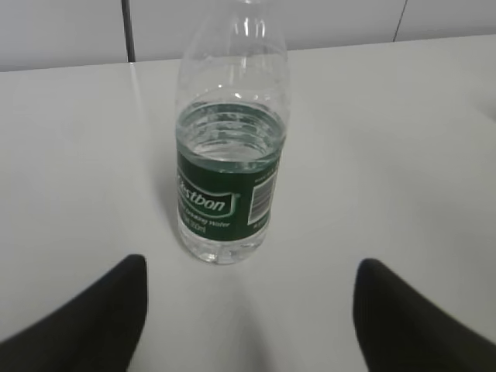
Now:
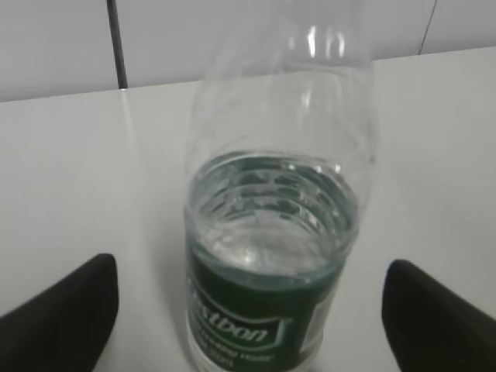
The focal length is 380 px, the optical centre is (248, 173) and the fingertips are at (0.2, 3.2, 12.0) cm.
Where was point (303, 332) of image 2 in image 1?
[248, 206]
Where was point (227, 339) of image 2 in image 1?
[201, 210]
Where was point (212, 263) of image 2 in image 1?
[192, 158]
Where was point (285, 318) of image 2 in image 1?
[235, 194]
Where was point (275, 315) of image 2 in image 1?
[229, 191]
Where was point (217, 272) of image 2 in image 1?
[195, 163]
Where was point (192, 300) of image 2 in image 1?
[180, 189]
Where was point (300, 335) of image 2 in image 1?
[246, 209]
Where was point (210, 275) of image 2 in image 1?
[190, 165]
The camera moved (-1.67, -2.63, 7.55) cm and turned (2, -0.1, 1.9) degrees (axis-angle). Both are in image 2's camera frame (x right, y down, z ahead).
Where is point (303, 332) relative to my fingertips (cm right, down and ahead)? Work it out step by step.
In image 1: (248, 206)
Lens distortion: small
Without the rotation = (248, 206) rotated by (-2, 0.1, -1.9) degrees = (250, 219)
Shift in y = 219 - 332 = -113 px
Pixels from centre = 219 - 173 = 46 px
Depth = (focal length * move down - pixels from centre * move ahead) / shift = (380 * (-2.63) - 46 * 7.55) / (-113) = (-999.4 - 347.3) / (-113) = -1346.7 / (-113) = 11.9 cm
Right of the camera = (x - centre x) * depth / focal length = (303 - 248) * 11.9 / 380 = 1.7 cm
Down from the camera = (y - centre y) * depth / focal length = (332 - 173) * 11.9 / 380 = 5.0 cm
Offset = (right, down, depth) - fingertips = (1.7, 5.0, 11.9) - (0.2, 3.2, 12.0) = (1.5, 1.8, -0.1) cm
Would closing now pinch that exact spot? maybe
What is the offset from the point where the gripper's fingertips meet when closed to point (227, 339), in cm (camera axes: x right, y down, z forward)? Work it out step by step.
In image 1: (201, 210)
Lens distortion: small
Without the rotation = (201, 210) rotated by (-2, 0.1, -1.9) degrees = (203, 225)
Shift in y = 225 - 339 = -114 px
Pixels from centre = 225 - 173 = 52 px
Depth = (focal length * move down - pixels from centre * move ahead) / shift = (380 * (-2.63) - 52 * 7.55) / (-114) = (-999.4 - 392.6) / (-114) = -1392 / (-114) = 12.2 cm
Right of the camera = (x - centre x) * depth / focal length = (227 - 248) * 12.2 / 380 = -0.7 cm
Down from the camera = (y - centre y) * depth / focal length = (339 - 173) * 12.2 / 380 = 5.3 cm
Offset = (right, down, depth) - fingertips = (-0.7, 5.3, 12.2) - (0.2, 3.2, 12.0) = (-0.9, 2.1, 0.2) cm
Would closing now pinch that exact spot? no
